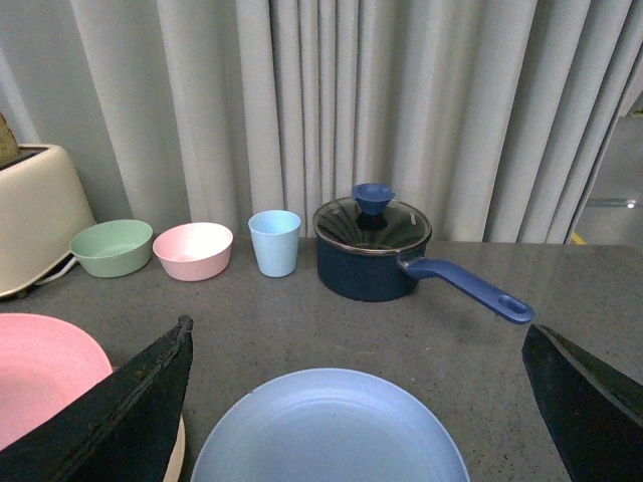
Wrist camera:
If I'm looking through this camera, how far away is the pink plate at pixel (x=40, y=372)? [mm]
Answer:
roughly 388 millimetres
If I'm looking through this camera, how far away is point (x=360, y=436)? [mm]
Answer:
roughly 376 millimetres
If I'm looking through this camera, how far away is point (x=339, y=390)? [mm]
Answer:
roughly 410 millimetres
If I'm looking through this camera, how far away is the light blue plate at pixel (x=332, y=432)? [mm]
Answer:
roughly 380 millimetres
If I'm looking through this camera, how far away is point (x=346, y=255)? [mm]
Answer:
roughly 527 millimetres
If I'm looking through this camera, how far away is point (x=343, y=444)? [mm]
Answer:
roughly 369 millimetres
